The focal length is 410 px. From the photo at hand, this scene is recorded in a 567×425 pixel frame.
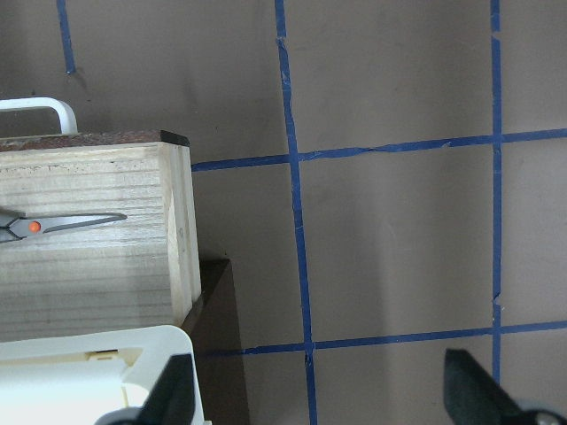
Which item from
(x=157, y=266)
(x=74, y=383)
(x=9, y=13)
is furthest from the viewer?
(x=9, y=13)

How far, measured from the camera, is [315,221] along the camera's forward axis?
498mm

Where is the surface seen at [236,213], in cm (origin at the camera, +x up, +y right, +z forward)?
(-0.2, -5.9, 49.7)

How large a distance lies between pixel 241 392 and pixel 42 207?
12.03 inches

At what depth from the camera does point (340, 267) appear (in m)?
0.507

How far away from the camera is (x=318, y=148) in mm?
483

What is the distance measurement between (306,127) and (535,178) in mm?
277

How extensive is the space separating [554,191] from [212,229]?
412mm

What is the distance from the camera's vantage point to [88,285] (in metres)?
0.384

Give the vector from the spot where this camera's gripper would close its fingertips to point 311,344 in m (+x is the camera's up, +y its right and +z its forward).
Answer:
(-0.111, 0.021, 0.364)

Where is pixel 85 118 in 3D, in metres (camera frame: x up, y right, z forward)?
(0.110, -0.233, 0.480)

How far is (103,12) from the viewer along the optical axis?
460 mm

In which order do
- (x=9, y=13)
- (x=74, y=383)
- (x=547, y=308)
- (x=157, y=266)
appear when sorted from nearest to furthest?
(x=74, y=383)
(x=157, y=266)
(x=9, y=13)
(x=547, y=308)

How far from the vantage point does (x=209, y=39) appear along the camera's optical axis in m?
0.464

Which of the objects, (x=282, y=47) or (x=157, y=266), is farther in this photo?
(x=282, y=47)

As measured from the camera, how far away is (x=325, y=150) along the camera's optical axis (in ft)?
1.586

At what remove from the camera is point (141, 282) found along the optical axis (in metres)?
0.383

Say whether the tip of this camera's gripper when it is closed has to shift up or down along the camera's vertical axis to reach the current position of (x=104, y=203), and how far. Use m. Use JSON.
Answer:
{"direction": "up", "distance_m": 0.066}

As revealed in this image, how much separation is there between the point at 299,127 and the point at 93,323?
299 mm

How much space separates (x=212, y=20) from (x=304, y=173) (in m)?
0.200

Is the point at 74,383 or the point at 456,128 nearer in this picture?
the point at 74,383

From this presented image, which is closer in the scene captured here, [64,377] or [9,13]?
[64,377]

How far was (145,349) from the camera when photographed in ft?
0.879

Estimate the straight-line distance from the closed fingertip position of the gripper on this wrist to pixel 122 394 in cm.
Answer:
13.7

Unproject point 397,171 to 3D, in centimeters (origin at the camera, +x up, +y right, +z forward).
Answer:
(4.9, 13.2, 48.7)

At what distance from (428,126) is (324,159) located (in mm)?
126

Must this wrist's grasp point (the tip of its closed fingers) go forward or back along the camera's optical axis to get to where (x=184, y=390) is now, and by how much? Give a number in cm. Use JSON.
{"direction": "back", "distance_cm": 2.8}
